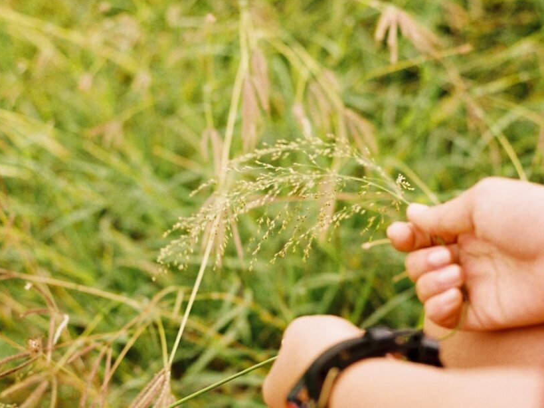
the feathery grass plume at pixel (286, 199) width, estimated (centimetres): 6.4
